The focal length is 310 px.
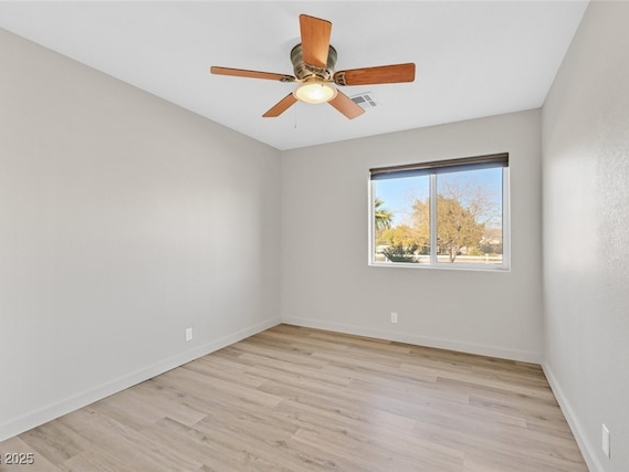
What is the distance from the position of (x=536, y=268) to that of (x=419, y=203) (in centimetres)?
133

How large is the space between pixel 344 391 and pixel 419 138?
8.93 ft

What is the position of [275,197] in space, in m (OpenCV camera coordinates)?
(-0.53, -0.54, 4.33)

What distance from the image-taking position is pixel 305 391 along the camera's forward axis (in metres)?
2.49

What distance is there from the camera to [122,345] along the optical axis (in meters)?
2.55

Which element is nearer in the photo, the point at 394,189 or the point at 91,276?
the point at 91,276

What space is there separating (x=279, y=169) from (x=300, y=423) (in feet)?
10.6

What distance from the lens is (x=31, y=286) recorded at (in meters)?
2.07

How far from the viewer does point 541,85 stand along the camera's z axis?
2476 mm

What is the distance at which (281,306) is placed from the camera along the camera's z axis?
14.5ft

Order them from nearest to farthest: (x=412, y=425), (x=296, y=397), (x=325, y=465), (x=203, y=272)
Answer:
(x=325, y=465) < (x=412, y=425) < (x=296, y=397) < (x=203, y=272)

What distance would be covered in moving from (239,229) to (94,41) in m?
2.11

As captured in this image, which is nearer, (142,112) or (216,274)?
(142,112)

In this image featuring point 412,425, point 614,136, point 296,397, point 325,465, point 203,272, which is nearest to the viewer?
point 614,136

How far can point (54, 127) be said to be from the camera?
2184 millimetres

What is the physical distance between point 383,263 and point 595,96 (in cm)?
256

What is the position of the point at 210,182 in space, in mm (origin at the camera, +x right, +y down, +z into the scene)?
(-1099, -565, 3336)

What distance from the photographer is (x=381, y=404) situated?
2294 mm

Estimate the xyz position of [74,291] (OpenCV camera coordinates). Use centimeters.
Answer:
(-171, 39, 228)

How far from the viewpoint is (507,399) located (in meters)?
2.31

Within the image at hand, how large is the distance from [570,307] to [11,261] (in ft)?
11.7

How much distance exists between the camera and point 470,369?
2.81m

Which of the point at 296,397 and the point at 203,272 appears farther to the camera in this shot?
the point at 203,272
